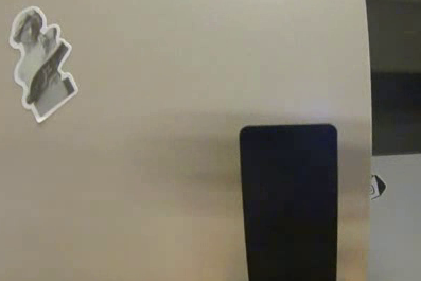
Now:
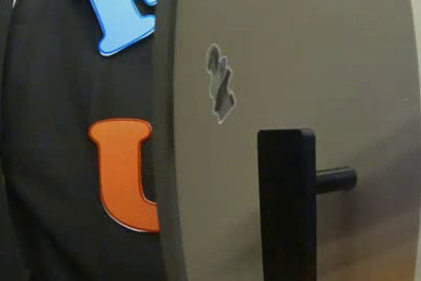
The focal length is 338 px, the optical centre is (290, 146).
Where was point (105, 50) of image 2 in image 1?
hidden
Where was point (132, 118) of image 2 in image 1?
hidden
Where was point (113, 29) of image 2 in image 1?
hidden
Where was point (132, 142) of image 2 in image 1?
hidden
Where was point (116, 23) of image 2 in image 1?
hidden
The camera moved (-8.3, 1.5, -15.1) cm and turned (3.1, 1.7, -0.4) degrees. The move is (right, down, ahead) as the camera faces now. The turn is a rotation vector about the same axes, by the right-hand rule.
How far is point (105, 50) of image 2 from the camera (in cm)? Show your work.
Match in image 1: hidden, so can't triangulate
Depth by eye: about 70.4 cm
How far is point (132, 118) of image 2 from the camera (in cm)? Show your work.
Match in image 1: hidden, so can't triangulate
Depth by eye: about 71.9 cm
